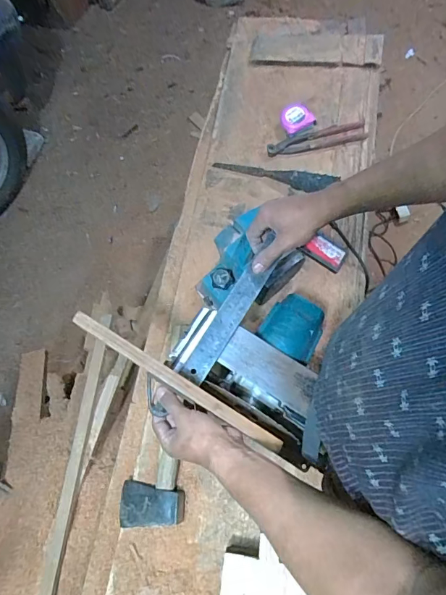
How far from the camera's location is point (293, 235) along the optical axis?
56.9cm

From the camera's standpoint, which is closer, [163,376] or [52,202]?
[163,376]

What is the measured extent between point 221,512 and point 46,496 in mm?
374

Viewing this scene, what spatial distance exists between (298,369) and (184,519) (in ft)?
1.10

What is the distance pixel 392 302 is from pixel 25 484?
0.83 m

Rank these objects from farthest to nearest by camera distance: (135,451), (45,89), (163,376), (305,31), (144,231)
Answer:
(45,89) → (144,231) → (305,31) → (135,451) → (163,376)

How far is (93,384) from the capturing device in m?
0.87

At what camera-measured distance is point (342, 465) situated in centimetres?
40.7

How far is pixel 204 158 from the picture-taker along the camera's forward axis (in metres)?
0.98

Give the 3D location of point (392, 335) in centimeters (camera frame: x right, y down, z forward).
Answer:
(13.0, 2.9, 31.0)

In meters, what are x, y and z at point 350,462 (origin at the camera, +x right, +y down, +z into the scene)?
(0.120, 0.155, 0.381)

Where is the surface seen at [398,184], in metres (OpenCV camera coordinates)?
(0.213, -0.137, 0.491)

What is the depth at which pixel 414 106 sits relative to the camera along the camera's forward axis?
77.01 inches

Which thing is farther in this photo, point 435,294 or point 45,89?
point 45,89

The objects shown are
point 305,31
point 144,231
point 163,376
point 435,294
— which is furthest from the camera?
point 144,231

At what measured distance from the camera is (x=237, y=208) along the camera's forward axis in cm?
90.8

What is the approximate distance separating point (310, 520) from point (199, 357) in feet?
0.88

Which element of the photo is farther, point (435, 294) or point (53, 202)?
point (53, 202)

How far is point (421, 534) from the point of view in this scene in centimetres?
32.0

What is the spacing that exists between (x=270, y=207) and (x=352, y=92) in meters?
0.59

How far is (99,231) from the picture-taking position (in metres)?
1.90

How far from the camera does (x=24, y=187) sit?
6.553 ft

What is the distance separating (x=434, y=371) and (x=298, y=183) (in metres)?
0.70
